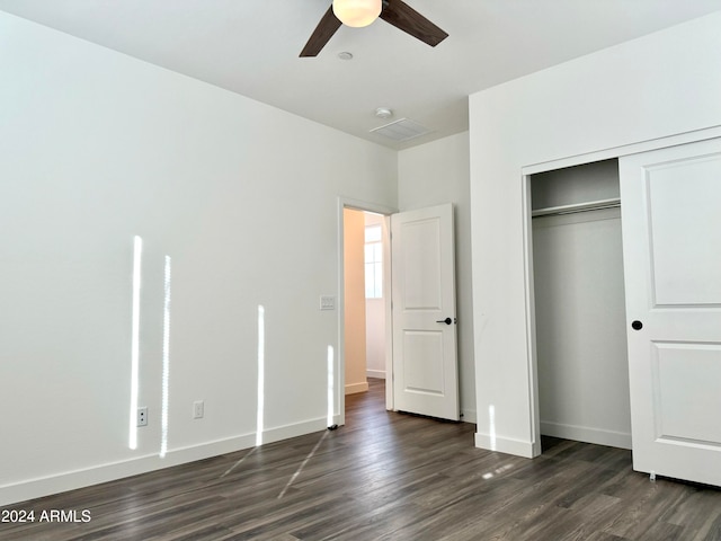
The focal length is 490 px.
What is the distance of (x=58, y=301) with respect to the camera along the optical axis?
3.00 m

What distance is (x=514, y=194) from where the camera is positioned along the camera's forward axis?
3.79 m

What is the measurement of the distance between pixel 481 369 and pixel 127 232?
9.21ft

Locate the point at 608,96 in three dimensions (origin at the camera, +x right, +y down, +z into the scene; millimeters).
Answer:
(1696, -1189, 3348)

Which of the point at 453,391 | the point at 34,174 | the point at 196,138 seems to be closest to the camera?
the point at 34,174

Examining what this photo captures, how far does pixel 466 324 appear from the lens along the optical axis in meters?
4.80

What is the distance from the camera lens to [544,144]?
12.0 ft

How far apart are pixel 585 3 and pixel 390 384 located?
382cm

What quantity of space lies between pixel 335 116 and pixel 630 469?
3.62 m

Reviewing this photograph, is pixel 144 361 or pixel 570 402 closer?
pixel 144 361

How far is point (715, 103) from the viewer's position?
9.62ft

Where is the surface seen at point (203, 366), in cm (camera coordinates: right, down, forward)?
(-118, 72, 367)

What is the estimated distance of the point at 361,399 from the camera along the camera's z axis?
595 centimetres

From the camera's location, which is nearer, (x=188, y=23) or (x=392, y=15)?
(x=392, y=15)

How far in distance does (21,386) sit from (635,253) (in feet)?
12.7

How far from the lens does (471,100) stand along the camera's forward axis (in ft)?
13.4

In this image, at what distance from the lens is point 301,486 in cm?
301

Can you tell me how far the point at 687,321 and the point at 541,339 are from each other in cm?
135

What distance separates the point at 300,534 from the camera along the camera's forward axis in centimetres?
234

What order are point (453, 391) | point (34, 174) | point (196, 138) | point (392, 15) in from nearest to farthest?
point (392, 15), point (34, 174), point (196, 138), point (453, 391)

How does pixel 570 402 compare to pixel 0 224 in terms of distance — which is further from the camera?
pixel 570 402

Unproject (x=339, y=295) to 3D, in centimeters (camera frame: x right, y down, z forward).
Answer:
(-20, 24, 470)

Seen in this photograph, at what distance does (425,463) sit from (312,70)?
2.95 meters
